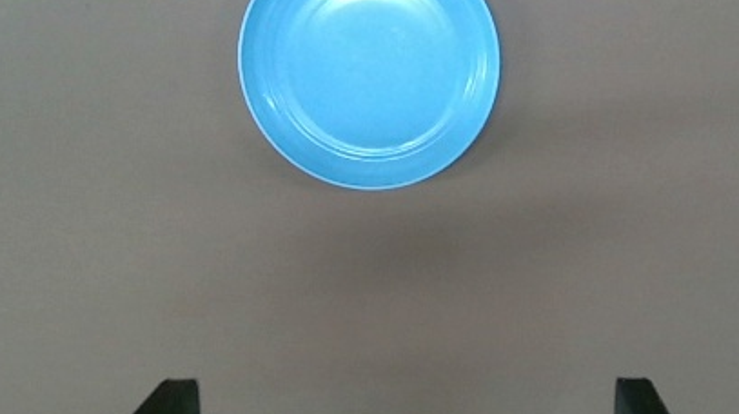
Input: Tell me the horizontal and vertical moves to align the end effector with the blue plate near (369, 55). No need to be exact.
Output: 56 mm to the left / 84 mm up
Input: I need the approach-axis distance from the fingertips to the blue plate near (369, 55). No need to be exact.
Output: 390 mm
